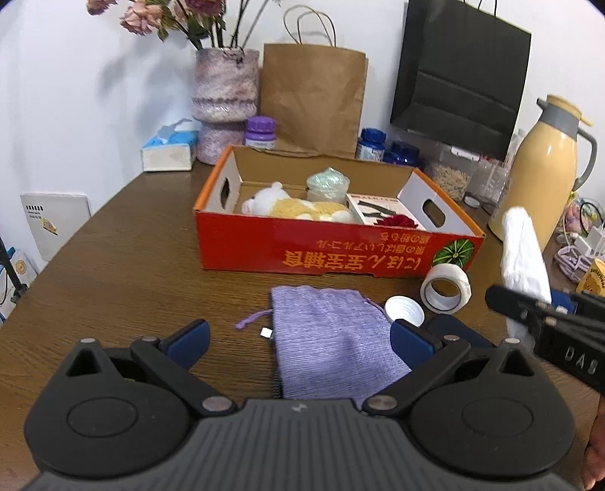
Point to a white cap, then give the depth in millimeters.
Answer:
[404,310], 254 millimeters

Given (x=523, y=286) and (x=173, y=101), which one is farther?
(x=173, y=101)

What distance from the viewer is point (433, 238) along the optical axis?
280 millimetres

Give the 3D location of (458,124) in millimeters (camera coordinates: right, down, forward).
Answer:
(314, -255, 458)

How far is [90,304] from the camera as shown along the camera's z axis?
222 millimetres

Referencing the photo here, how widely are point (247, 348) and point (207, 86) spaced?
0.452 metres

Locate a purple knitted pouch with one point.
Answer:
[333,340]

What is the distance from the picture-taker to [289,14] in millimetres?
435

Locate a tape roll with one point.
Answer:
(446, 289)

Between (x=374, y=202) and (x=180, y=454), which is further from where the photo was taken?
(x=374, y=202)

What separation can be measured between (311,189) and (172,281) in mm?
232

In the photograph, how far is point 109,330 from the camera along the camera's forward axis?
205 millimetres

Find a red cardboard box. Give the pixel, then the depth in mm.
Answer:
[333, 253], 283 mm

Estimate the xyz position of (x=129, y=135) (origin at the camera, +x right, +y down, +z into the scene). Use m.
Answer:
(-0.447, -0.305, 0.594)

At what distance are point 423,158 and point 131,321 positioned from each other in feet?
2.050

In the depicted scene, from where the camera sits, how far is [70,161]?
619mm

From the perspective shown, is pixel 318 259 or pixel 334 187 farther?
pixel 334 187

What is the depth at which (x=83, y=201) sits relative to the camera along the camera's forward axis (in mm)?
695

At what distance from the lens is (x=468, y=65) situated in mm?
389

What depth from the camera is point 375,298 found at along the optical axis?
0.941 ft

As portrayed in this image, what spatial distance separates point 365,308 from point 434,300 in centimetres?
9.8
